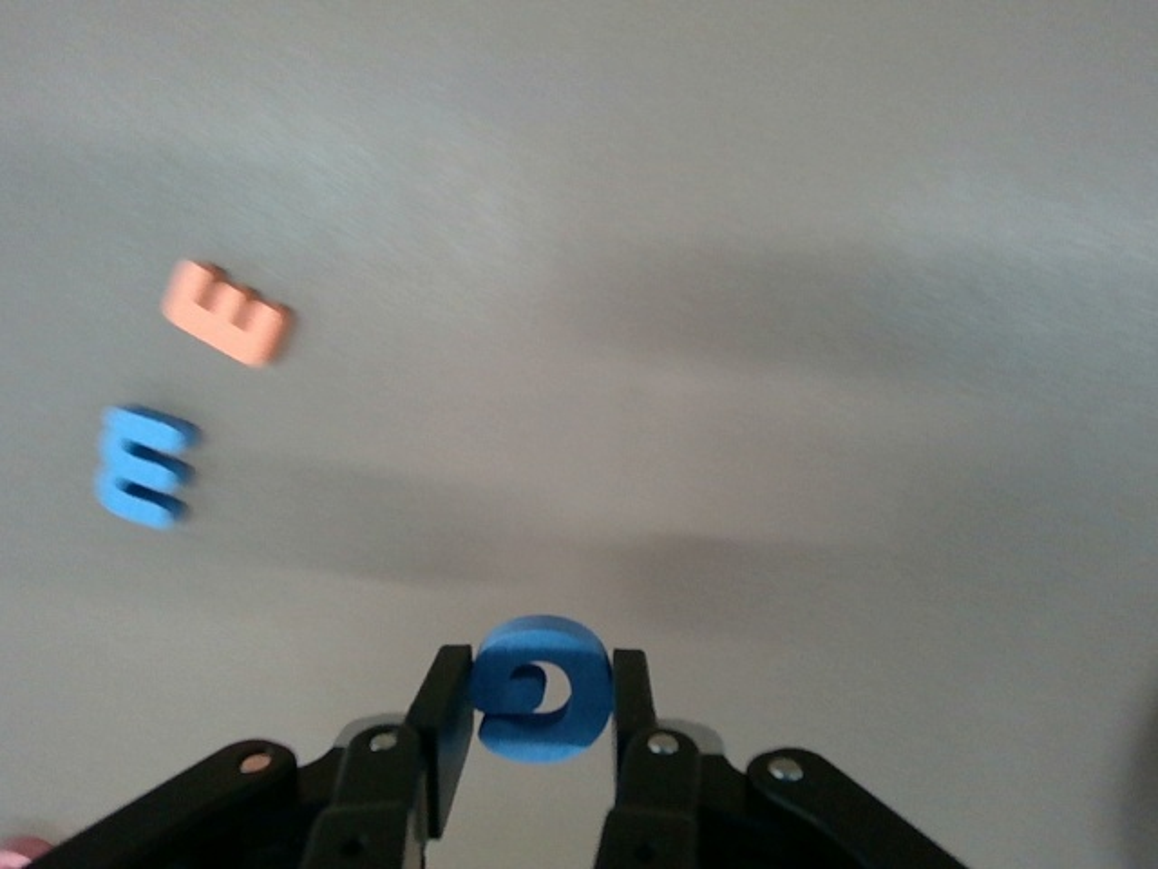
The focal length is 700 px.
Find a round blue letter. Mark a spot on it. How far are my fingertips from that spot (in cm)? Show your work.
Where the fingertips would meet: pixel (540, 707), depth ≈ 16.4 cm
Round blue letter: pixel (540, 688), depth ≈ 15.0 cm
Ahead = object depth - fingertip depth = 15.0 - 16.4 = -1.4 cm
Right of the fingertips ≈ 0.1 cm
Down from the fingertips ≈ -0.9 cm
Distance = sqrt(ahead^2 + right^2 + down^2) = sqrt((-1.4)^2 + 0.1^2 + (-0.9)^2) = 1.7 cm
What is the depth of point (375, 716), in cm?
24.8
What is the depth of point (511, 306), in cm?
21.0
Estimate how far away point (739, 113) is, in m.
0.192
